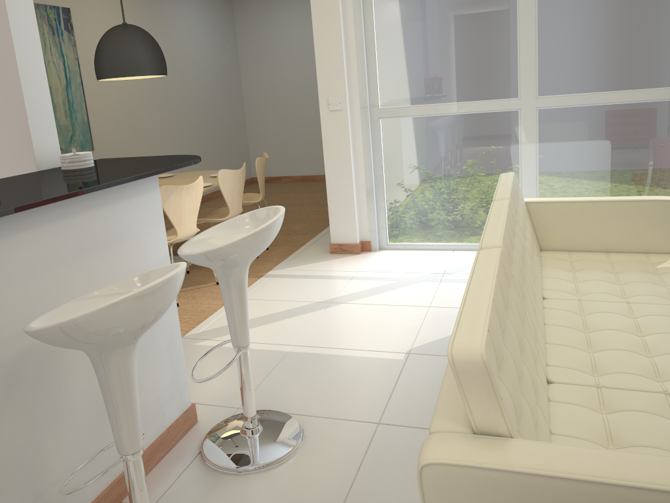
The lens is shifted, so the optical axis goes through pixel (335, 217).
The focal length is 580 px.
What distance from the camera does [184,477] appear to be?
2.32 metres

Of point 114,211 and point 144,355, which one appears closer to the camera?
point 114,211

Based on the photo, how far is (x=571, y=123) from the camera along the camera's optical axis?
15.0 feet

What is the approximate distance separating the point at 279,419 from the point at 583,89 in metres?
3.46

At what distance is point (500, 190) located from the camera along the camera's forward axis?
283cm

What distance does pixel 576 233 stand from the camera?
130 inches

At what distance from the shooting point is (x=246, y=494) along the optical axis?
219 centimetres

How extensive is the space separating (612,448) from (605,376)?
1.32ft

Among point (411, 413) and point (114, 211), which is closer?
point (114, 211)

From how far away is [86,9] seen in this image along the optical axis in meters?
6.35

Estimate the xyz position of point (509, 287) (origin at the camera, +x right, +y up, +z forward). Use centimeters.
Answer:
(55, -22, 182)

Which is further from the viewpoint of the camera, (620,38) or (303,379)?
(620,38)

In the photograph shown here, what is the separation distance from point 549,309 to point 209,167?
6.94 meters

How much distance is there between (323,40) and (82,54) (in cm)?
301

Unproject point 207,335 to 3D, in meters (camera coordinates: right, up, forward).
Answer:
(-0.81, -0.76, 3.70)

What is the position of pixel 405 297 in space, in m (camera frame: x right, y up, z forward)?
(0.50, -0.56, 4.08)

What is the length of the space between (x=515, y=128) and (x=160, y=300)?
12.6 ft

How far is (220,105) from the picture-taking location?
9080mm

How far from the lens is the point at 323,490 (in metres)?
2.18

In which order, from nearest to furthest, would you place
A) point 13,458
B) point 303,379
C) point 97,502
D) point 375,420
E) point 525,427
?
point 525,427, point 13,458, point 97,502, point 375,420, point 303,379

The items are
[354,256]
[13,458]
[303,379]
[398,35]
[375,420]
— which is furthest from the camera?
[354,256]

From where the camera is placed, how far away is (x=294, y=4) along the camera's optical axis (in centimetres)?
916

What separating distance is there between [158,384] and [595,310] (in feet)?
6.22
